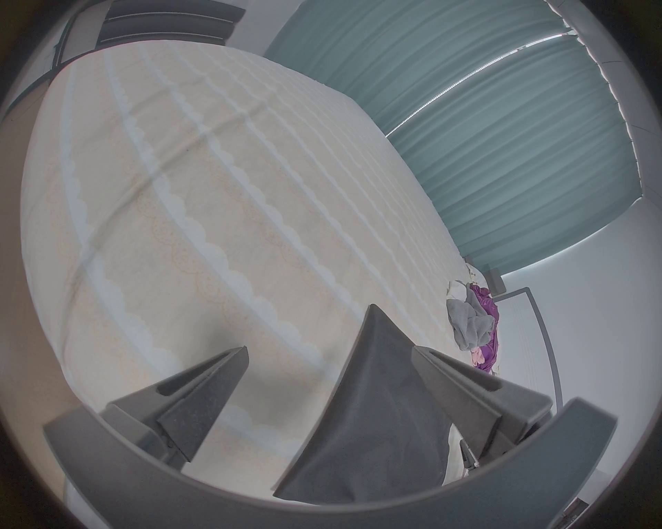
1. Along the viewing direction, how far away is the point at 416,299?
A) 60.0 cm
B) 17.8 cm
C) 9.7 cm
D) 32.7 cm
D) 32.7 cm
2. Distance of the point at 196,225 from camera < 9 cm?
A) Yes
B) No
B) No
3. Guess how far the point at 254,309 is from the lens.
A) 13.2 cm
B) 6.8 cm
A) 13.2 cm
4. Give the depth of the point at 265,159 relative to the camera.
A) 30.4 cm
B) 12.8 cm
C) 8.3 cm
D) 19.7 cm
D) 19.7 cm
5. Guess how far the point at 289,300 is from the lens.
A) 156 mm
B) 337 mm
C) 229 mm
A) 156 mm
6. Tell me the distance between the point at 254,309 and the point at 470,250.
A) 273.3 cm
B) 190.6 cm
B) 190.6 cm
